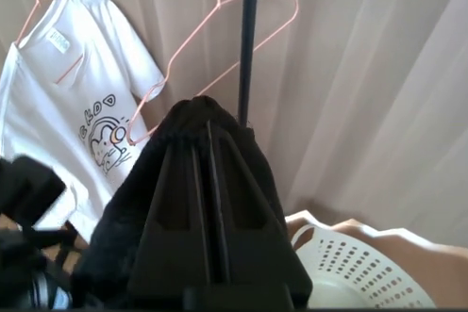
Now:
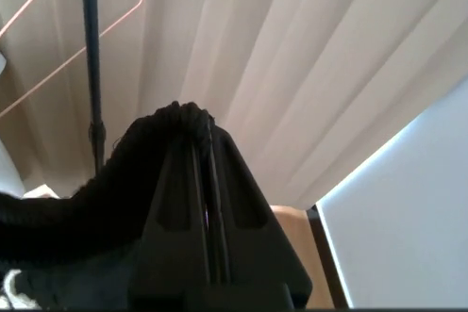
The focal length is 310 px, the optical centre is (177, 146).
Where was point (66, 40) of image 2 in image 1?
[212, 57]
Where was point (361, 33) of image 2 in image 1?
out of view
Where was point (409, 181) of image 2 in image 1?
out of view
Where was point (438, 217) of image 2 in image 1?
out of view
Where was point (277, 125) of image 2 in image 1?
[448, 145]
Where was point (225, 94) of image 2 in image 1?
[378, 108]
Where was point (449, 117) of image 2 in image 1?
out of view
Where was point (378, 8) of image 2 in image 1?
out of view
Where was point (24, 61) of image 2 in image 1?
[177, 79]
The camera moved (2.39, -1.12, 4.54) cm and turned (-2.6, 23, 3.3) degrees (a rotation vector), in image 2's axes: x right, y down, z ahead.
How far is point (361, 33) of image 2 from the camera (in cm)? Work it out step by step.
Match in image 1: out of view, so can't triangulate
Estimated depth ≈ 74.8 cm
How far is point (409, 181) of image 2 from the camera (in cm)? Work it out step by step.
Match in image 1: out of view, so can't triangulate
Estimated depth ≈ 101.3 cm
